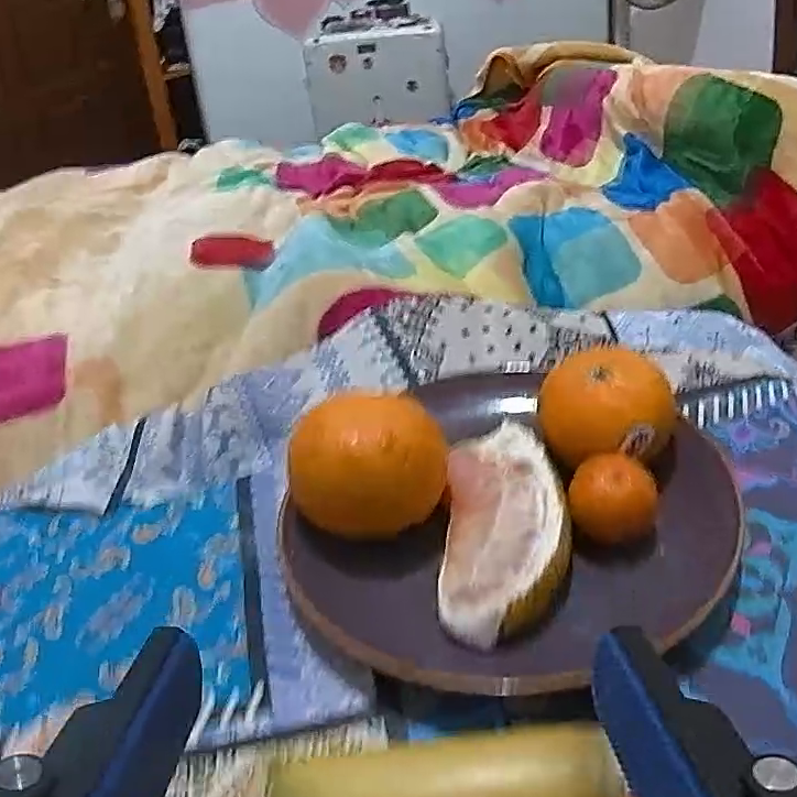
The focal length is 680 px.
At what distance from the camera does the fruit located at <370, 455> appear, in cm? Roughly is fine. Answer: 26 cm
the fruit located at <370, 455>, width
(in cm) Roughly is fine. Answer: 6 cm
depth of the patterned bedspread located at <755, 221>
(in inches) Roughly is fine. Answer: 23 in
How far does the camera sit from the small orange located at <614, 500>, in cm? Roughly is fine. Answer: 25 cm
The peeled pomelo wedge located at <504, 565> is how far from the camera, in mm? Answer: 245 mm
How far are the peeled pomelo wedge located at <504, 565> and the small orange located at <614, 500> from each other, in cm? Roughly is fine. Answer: 5 cm
